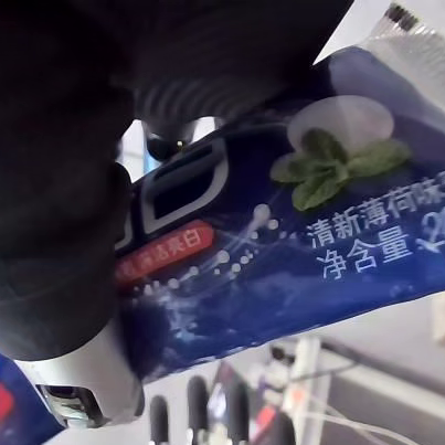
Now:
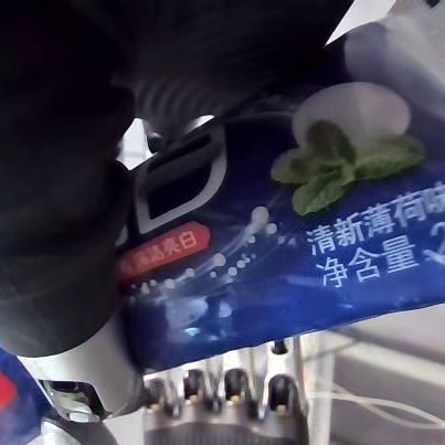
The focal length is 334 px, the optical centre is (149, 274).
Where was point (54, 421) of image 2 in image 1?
on the gripper
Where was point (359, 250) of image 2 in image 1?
moved
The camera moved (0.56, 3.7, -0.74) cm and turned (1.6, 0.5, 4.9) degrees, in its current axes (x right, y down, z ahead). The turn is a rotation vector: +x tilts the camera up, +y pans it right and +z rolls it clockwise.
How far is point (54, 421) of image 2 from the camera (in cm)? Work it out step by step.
In image 1: it moves with the camera, so can't triangulate
Depth ≈ 9.1 cm
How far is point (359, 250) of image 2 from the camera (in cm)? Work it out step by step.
In image 1: it moved, so can't triangulate
Depth ≈ 6.2 cm
